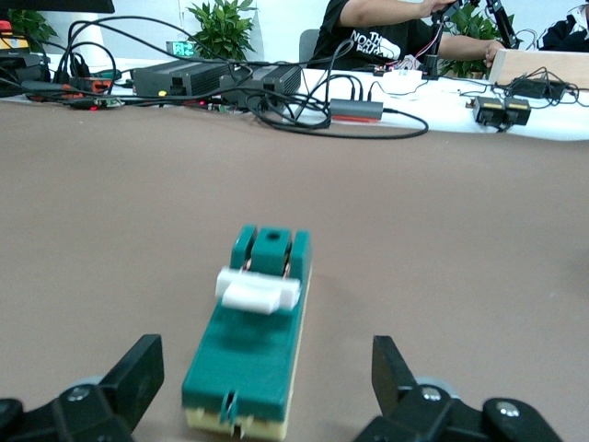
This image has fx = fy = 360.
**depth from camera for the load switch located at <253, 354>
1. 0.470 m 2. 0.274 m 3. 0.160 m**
3.

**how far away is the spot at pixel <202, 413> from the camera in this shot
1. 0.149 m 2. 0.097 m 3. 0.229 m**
1.

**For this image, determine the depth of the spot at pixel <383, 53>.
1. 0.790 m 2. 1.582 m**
2.

